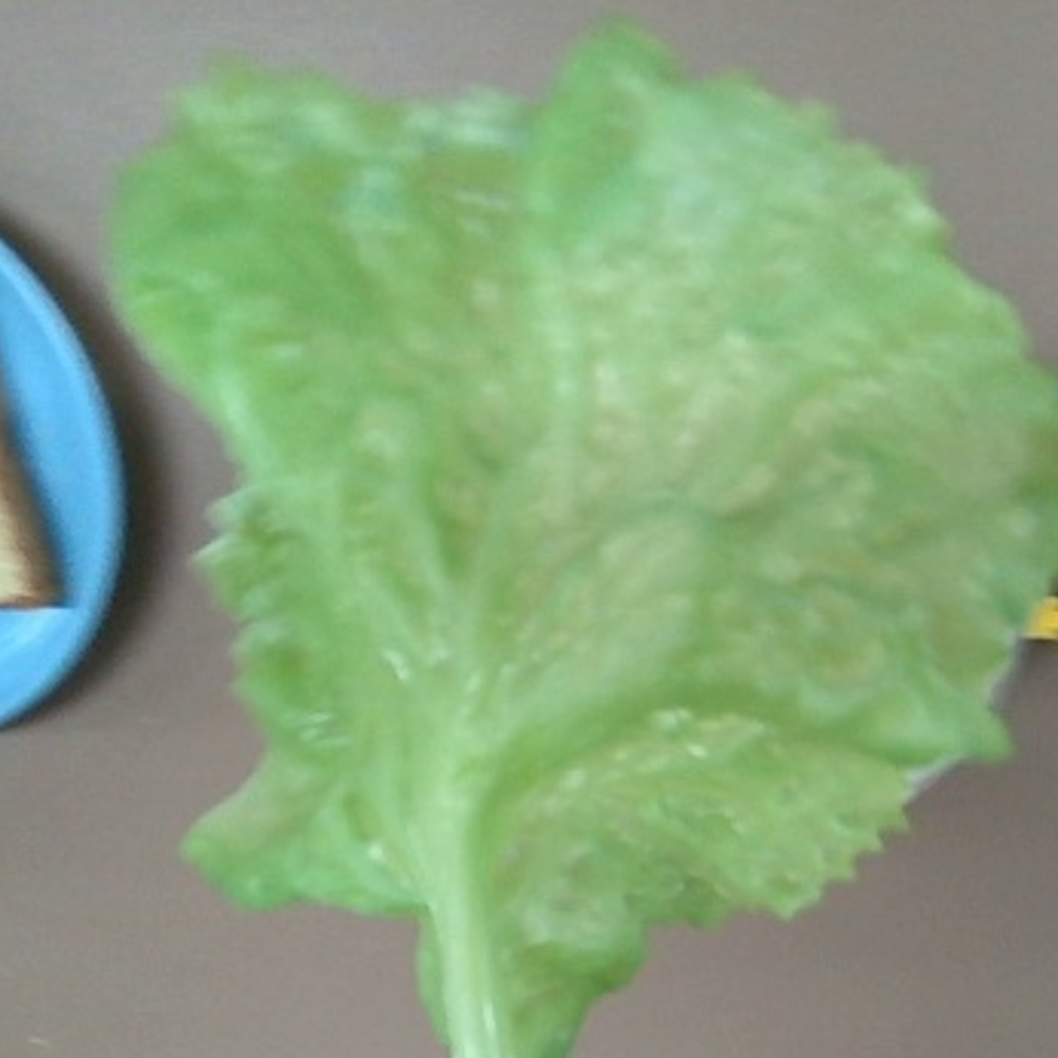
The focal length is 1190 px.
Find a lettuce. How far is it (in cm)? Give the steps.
Location: (652, 518)
Edge pixels: (223, 65), (822, 885)
Size in pixels = sqrt((822 - 223)^2 + (885 - 65)^2) = 1015 px
Physical size ≈ 13.1 cm
Distance from the camera = focal length * physical size / size in pixels = 1190 * 13.1 / 1015 = 15.4 cm
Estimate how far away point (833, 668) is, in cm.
15.1
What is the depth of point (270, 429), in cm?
13.8
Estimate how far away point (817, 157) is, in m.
0.145
